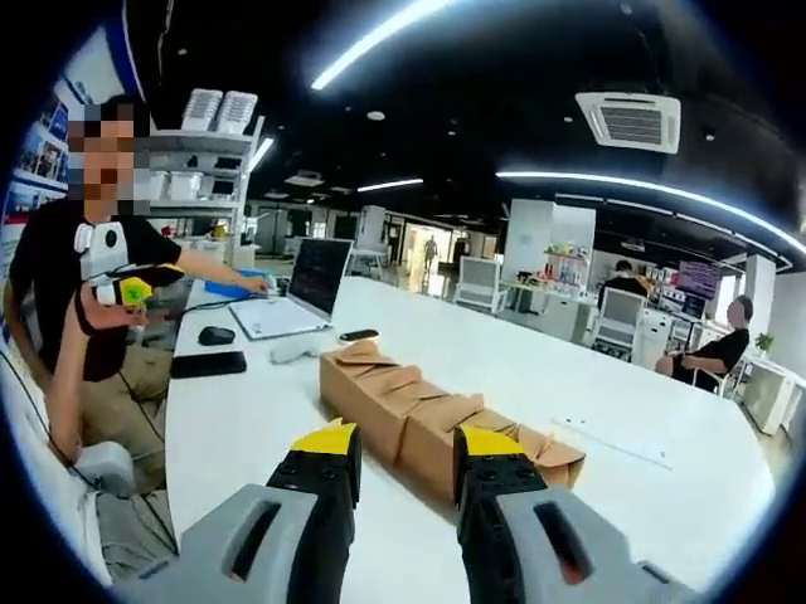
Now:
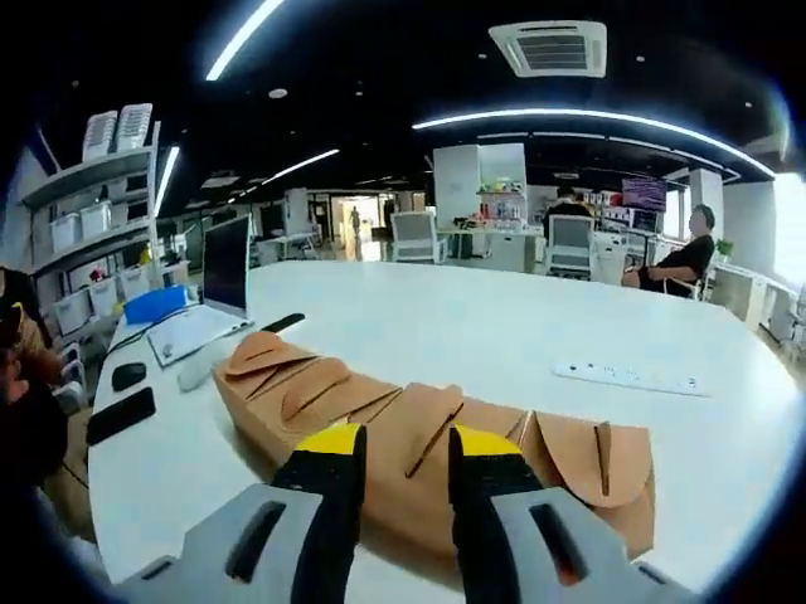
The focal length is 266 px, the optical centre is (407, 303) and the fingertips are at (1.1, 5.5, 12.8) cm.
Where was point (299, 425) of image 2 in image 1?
[389, 399]
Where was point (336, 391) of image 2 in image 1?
[414, 386]
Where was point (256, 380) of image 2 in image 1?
[359, 369]
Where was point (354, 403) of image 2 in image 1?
[423, 394]
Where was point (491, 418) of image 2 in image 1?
[490, 421]
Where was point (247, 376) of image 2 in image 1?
[352, 365]
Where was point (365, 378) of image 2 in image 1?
[429, 384]
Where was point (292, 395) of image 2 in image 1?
[389, 382]
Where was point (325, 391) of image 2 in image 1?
[407, 384]
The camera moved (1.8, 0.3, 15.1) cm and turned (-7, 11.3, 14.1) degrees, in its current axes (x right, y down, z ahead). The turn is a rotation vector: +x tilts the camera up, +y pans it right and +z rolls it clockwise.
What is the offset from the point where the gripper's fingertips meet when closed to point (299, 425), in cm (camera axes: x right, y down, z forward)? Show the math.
Match in image 1: (389, 399)
Lens distortion: too large to triangulate
Depth: about 15.6 cm
Right of the camera: about -7.4 cm
Down from the camera: about 8.3 cm
From the fingertips = (right, down, depth) - fingertips = (-7.4, 8.3, 15.6) - (1.1, 5.5, 12.8) = (-8.5, 2.8, 2.8) cm
Would the fingertips close on that exact spot? no
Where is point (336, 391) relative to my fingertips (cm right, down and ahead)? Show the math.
Match in image 1: (414, 386)
Lens distortion: too large to triangulate
Depth: about 18.9 cm
Right of the camera: about -5.4 cm
Down from the camera: about 6.7 cm
From the fingertips = (right, down, depth) - fingertips = (-5.4, 6.7, 18.9) - (1.1, 5.5, 12.8) = (-6.5, 1.2, 6.1) cm
Would the fingertips close on that exact spot? no
